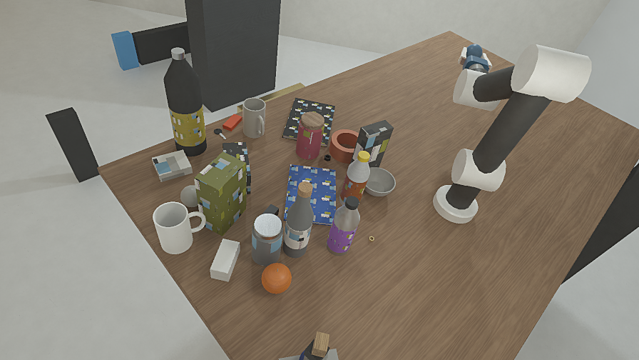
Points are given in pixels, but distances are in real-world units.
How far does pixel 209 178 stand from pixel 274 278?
258mm

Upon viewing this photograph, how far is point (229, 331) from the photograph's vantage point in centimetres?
75.7

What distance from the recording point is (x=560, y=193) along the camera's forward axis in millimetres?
1205

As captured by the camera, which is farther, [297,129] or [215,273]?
[297,129]

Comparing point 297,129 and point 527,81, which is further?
point 297,129

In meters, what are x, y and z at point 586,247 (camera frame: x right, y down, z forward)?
(1.159, 0.292, 1.581)

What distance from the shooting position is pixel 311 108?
51.27 inches

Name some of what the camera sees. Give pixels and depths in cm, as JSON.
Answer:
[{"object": "mug", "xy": [254, 118], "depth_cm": 111.0}, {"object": "bottle", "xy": [185, 105], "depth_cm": 94.2}]

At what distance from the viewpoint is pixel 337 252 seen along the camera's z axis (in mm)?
906

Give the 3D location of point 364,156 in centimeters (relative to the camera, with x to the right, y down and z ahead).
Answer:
(11.2, -5.8, 91.3)

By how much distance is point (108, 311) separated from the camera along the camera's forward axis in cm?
165.2

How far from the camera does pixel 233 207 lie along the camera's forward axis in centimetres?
89.1

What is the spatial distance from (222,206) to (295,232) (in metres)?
0.18

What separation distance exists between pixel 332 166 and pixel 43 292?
1512 mm

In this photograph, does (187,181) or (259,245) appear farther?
(187,181)

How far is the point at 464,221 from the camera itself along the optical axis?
3.412ft

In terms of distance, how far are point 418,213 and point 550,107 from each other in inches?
38.60

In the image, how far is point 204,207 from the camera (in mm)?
856
